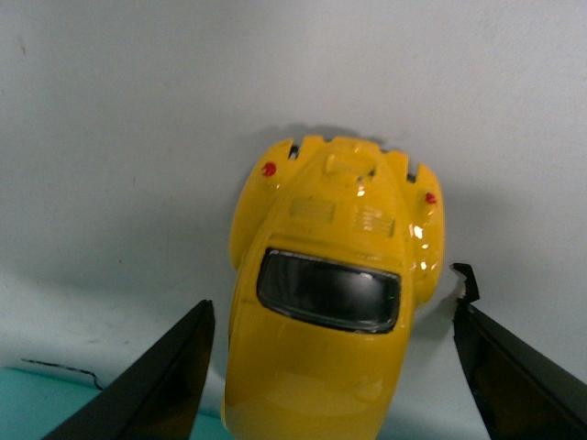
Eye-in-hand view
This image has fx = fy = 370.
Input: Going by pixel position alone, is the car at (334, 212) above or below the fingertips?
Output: above
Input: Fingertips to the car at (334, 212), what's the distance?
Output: approx. 3.8 cm
